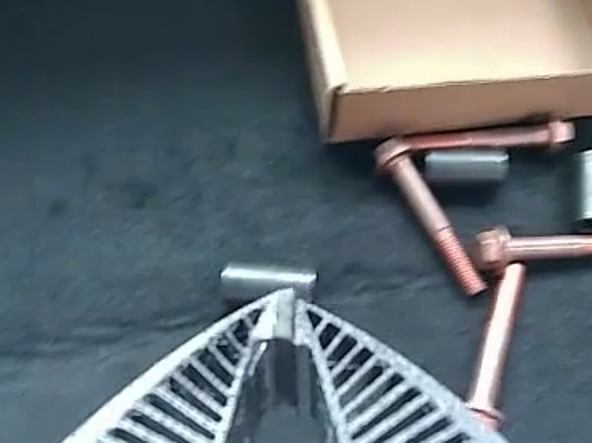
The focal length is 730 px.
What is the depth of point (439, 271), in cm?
28.5
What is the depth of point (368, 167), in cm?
29.1
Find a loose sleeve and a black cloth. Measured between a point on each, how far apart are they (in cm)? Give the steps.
Loose sleeve: pixel (268, 277), depth ≈ 26.3 cm
Black cloth: pixel (52, 131), depth ≈ 27.2 cm
Gap across the image ≈ 9.7 cm
Depth gap = 27.2 − 26.3 = 0.9 cm
Total distance = √(gap across the image² + depth gap²) = √(9.7² + 0.9²) = 9.7 cm
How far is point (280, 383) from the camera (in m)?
0.121
